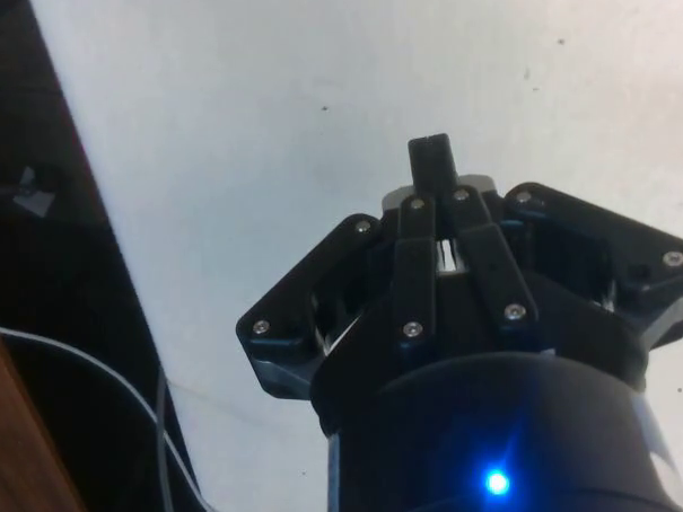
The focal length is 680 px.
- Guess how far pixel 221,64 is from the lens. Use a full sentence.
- The range from the camera to pixel 221,64 is 39.8 centimeters.
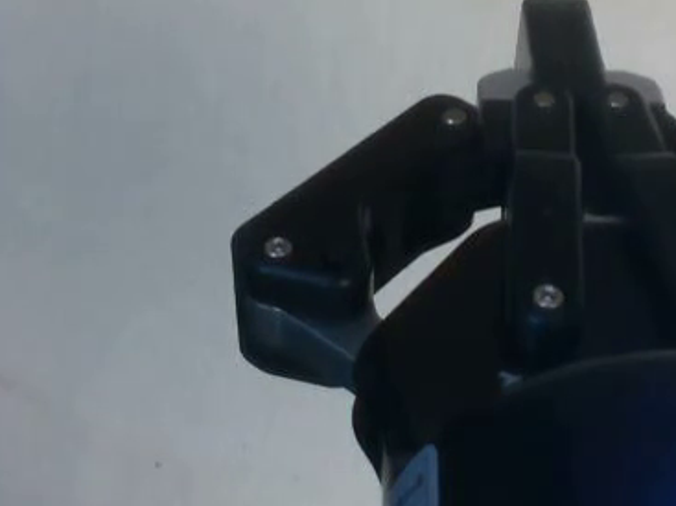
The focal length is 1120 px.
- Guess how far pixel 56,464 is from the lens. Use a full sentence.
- The range from the camera to pixel 56,464 is 72.2 centimeters.
